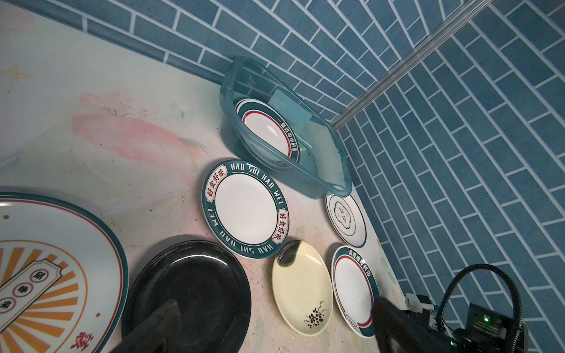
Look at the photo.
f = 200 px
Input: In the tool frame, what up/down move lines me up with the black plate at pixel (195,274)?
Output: 11.9 centimeters down
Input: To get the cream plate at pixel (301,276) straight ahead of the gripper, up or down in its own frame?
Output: down
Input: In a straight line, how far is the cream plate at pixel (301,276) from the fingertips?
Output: 31.0 centimeters
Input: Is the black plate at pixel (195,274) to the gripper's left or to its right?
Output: left
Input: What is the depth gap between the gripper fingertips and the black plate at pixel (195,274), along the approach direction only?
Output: 13.0 centimeters
